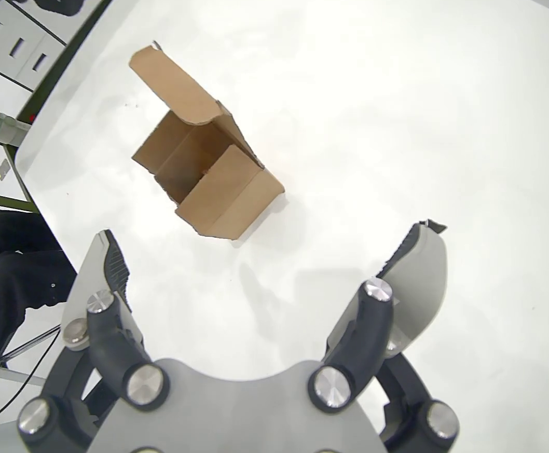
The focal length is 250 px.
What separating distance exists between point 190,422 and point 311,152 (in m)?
0.259

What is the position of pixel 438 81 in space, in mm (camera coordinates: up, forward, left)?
(142, 247, -161)

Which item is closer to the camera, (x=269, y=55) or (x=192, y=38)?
(x=269, y=55)

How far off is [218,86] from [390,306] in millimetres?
331

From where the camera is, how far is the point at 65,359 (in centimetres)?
6.8

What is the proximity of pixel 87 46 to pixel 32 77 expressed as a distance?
61.45 inches

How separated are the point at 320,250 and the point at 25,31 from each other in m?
1.962

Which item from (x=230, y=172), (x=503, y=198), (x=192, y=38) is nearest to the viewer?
(x=230, y=172)

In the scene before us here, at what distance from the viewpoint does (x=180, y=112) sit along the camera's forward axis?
118mm

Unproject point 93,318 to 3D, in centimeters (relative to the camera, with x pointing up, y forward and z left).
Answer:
(-2.8, 7.0, 5.5)

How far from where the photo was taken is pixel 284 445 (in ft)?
0.172

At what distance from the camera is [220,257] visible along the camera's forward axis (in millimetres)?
290

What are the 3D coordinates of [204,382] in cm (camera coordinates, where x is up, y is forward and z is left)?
(-3.8, 6.0, 1.8)

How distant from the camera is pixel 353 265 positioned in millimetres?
255

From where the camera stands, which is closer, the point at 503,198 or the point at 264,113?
the point at 503,198

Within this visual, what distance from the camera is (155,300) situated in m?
0.308

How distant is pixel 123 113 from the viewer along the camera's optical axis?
351mm

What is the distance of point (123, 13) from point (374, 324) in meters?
0.576

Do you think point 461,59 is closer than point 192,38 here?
Yes

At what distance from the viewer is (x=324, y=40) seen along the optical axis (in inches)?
11.05

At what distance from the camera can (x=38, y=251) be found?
0.614 metres

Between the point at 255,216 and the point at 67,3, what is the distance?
23.0cm

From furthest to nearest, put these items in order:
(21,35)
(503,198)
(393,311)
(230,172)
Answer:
(21,35)
(503,198)
(230,172)
(393,311)
